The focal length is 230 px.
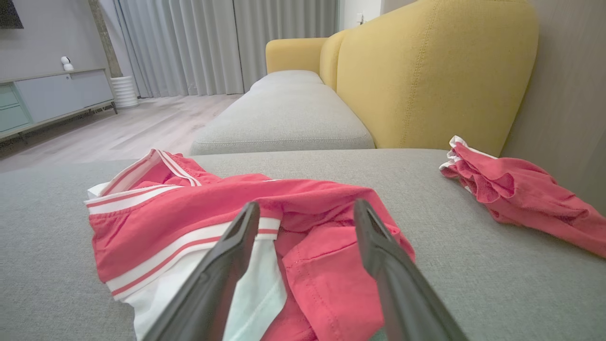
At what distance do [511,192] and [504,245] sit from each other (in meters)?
0.057

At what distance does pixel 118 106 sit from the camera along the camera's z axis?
2.856m

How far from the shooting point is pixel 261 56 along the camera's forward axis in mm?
3426

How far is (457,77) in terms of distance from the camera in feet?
1.708

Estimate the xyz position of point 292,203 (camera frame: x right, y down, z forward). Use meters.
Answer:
(-0.009, 0.012, 0.196)

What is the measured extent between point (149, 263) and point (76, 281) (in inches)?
3.30

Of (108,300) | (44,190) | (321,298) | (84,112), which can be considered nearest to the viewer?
(321,298)

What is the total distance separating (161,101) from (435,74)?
3727mm

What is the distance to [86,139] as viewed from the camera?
1874 mm

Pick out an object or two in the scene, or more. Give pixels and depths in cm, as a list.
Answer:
- yellow backrest [425,71]: 52.6 cm

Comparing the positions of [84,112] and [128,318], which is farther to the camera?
[84,112]

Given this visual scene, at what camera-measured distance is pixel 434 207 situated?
0.291m

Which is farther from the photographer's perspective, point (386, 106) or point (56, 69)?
point (56, 69)

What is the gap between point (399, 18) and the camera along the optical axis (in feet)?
2.007

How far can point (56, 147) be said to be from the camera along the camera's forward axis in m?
1.729

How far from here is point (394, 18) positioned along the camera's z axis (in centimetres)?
65.4

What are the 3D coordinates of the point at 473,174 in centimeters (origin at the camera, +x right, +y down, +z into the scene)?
(21.0, -1.8, 28.4)

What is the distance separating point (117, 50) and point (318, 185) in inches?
166.12
